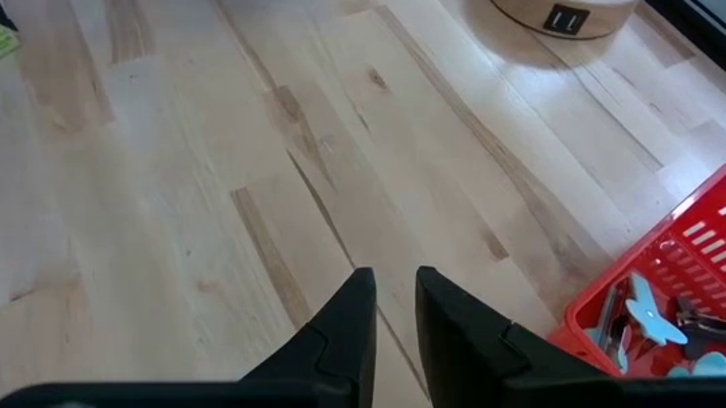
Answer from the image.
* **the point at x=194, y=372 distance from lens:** 8.4 inches
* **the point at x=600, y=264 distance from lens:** 10.4 inches
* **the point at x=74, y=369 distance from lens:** 8.2 inches
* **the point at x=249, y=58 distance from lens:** 12.4 inches
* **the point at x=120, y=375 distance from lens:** 8.2 inches
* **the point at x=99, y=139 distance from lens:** 10.6 inches
